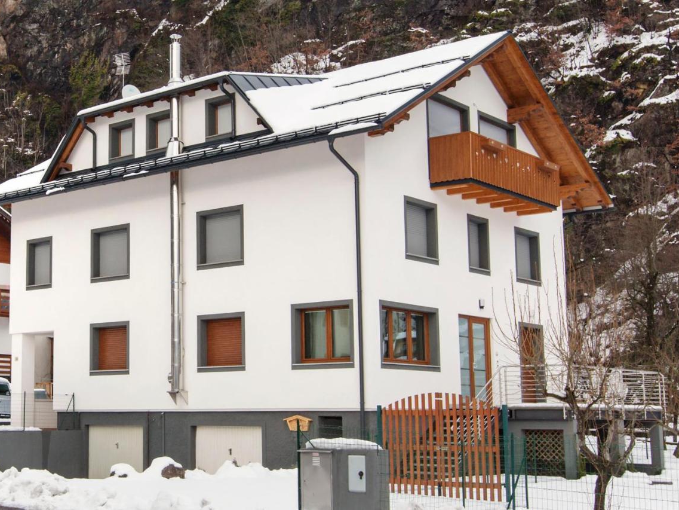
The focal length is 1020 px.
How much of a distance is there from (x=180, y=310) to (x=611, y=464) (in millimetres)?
12439

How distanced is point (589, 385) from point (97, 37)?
55.3m

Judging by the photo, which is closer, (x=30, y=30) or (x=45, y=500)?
(x=45, y=500)

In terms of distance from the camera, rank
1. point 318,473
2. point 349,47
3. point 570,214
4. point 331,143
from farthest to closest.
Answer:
point 349,47
point 570,214
point 331,143
point 318,473

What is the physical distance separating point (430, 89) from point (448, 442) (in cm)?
821

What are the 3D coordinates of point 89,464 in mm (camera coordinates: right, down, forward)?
(-6304, 5294, 25633)

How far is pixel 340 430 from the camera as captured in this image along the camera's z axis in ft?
69.5

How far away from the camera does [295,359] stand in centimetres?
2207

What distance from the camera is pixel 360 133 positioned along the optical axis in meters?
21.0

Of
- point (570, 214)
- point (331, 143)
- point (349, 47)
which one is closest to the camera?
point (331, 143)

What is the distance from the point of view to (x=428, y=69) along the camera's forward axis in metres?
23.5

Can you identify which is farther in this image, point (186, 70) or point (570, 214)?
point (186, 70)

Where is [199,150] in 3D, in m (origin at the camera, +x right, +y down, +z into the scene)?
(-3.20, -2.38, 23.29)

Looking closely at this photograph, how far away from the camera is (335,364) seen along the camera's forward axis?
70.3 feet

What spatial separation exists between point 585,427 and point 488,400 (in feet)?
25.1

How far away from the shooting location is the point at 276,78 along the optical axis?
83.2 feet

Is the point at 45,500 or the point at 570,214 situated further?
the point at 570,214

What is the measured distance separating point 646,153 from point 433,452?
30.0 meters

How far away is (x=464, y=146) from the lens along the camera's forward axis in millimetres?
22783

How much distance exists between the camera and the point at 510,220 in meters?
26.5

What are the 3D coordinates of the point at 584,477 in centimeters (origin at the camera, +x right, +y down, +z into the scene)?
(524, 476, 2186)

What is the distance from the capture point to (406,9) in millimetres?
57922

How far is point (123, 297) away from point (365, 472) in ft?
43.7
